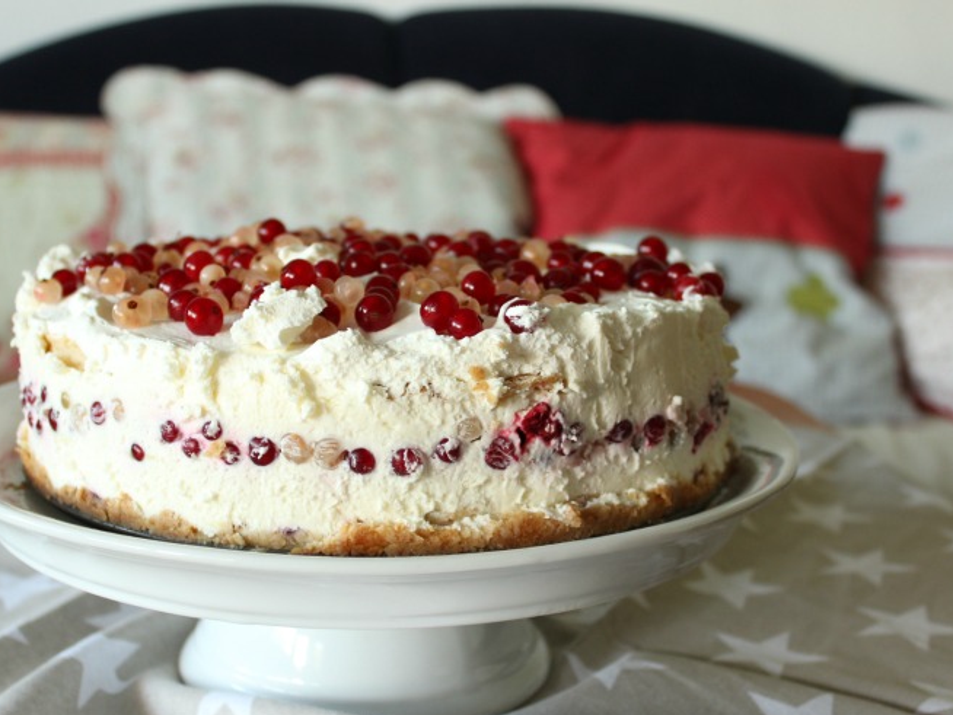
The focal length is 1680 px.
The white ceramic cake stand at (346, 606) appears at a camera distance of 62.4 cm.
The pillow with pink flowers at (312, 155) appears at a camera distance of 141.7 cm.
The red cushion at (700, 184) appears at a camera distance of 144.0 cm.
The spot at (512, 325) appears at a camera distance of 65.9 cm.
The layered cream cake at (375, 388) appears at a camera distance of 64.4 cm.
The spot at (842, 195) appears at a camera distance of 146.0 cm.
